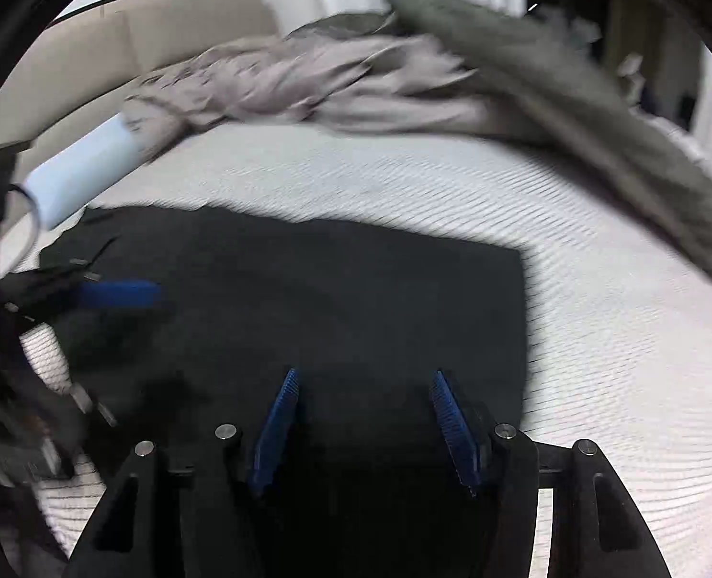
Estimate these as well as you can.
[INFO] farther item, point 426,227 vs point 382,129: point 382,129
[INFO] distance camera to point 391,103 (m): 0.492
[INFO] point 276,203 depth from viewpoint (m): 0.342
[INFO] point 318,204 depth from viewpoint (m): 0.336
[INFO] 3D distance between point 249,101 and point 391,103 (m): 0.392
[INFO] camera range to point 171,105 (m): 0.578
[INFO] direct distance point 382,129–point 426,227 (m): 0.334
